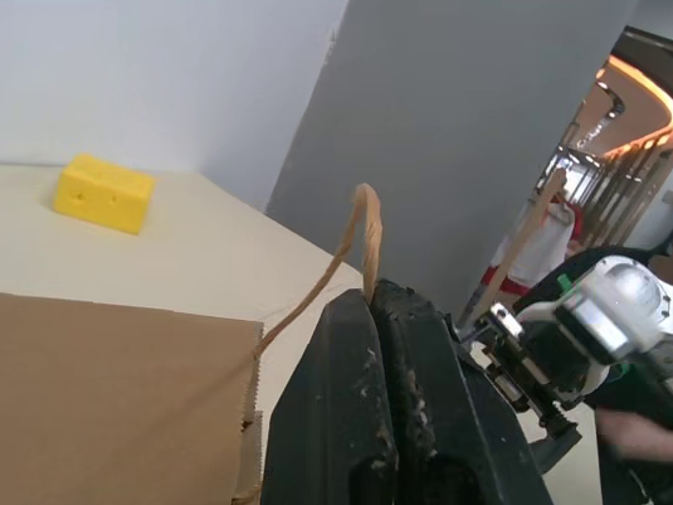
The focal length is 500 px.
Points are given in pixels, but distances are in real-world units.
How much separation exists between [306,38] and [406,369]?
94.1cm

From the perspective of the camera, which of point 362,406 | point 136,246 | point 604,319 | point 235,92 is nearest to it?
point 362,406

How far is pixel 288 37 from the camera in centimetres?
87.8

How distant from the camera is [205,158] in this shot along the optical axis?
872mm

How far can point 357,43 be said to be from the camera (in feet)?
3.144

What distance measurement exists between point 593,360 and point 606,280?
0.168ft

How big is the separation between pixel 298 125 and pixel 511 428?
0.991m

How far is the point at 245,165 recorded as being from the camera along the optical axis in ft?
3.137

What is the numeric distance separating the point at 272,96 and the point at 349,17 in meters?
0.215

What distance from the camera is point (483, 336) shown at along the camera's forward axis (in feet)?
1.037

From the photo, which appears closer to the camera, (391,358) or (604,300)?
(391,358)

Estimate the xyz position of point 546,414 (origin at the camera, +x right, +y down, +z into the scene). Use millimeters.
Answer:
(130, 101, 303)

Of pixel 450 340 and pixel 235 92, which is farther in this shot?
pixel 235 92

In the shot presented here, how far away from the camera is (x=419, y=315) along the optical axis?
0.076 meters

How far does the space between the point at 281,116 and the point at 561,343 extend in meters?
0.784

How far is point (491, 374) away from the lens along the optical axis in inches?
12.43

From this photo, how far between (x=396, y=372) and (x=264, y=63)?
2.887 ft

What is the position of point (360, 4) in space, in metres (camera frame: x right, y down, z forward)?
(0.045, -0.467, 0.938)

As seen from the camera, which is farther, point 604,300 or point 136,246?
point 136,246

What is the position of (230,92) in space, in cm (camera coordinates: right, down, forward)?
(-17.9, -27.1, 84.2)

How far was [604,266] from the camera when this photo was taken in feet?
1.036

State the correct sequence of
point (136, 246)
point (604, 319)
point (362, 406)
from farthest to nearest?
1. point (136, 246)
2. point (604, 319)
3. point (362, 406)

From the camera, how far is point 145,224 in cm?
60.3
